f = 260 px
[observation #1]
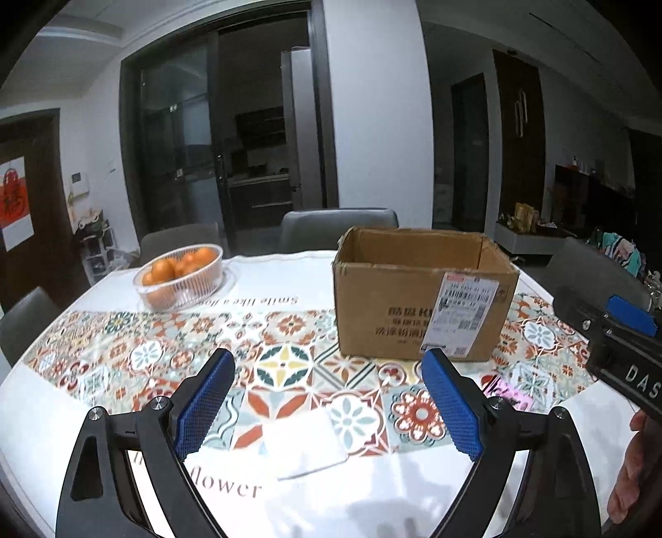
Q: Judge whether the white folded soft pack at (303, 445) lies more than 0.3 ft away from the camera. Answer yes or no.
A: yes
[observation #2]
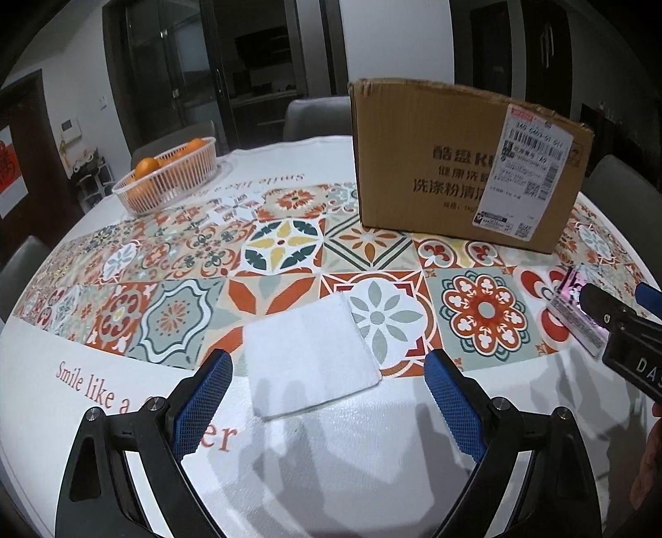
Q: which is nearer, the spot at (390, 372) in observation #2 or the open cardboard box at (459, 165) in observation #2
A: The spot at (390, 372) in observation #2 is closest.
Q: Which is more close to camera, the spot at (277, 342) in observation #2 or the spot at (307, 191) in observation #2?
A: The spot at (277, 342) in observation #2 is nearer.
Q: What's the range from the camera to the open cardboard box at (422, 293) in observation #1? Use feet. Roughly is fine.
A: About 1 ft from the camera.
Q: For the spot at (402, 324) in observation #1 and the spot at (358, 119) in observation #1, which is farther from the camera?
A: The spot at (358, 119) in observation #1 is farther.
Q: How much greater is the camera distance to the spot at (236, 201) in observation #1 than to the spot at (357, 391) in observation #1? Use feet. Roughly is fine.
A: Just about 10 ft.
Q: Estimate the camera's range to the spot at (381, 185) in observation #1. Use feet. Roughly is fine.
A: It's roughly 5 ft from the lens.
